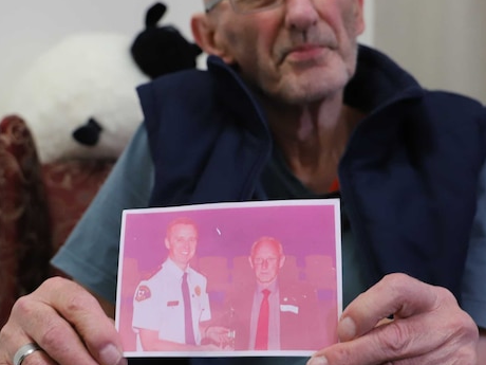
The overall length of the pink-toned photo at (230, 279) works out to 157 millimetres.
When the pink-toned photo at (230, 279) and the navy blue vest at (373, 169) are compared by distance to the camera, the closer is the pink-toned photo.
